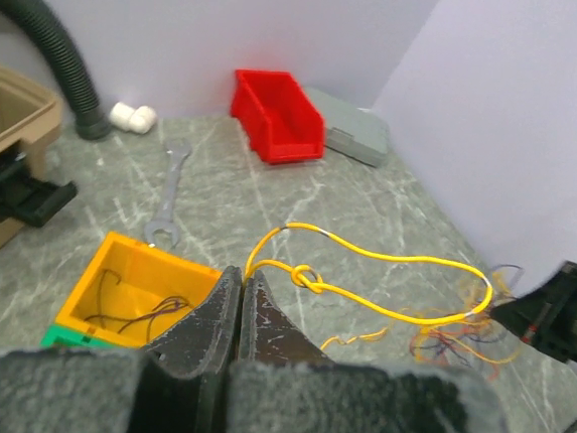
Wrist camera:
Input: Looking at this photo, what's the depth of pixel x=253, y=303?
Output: 10.7 cm, roughly.
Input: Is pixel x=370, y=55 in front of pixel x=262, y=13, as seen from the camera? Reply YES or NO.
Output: NO.
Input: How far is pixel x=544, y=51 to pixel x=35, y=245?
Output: Around 80.8 cm, point to point.
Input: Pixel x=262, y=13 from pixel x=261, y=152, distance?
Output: I get 22.0 cm.
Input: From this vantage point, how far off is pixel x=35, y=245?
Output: Pixel x=35, y=245 sits about 50.6 cm away.
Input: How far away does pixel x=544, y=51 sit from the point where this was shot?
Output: The depth is 72.5 cm.
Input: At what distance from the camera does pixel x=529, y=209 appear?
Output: About 78.2 cm from the camera.
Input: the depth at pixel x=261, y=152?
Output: That's 75.2 cm.
